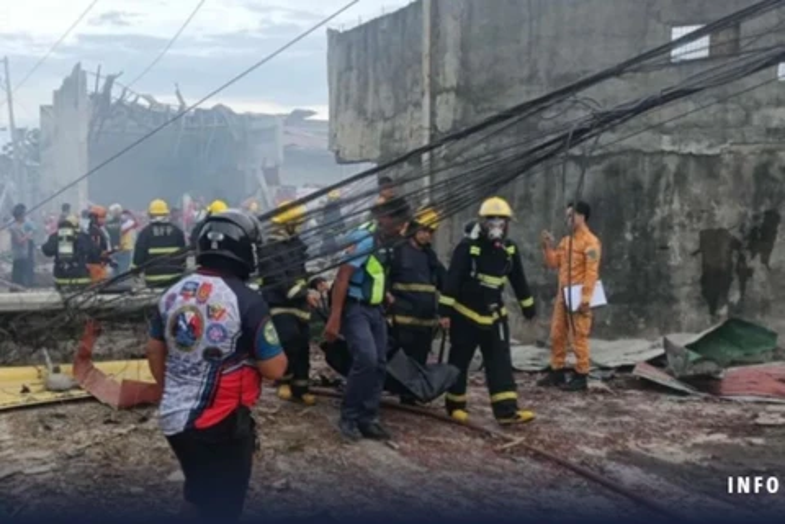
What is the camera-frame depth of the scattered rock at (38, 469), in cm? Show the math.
Edge pixels: (23, 472), (54, 465)
Real size across the line of sight ≈ 20.1 cm
Size in the image = √((54 - 23)² + (472 - 465)²) = 32 px
Focal length ≈ 930 px
Distance = focal length × real size / size in the image = 930 × 20.1 / 32 = 584.2 cm
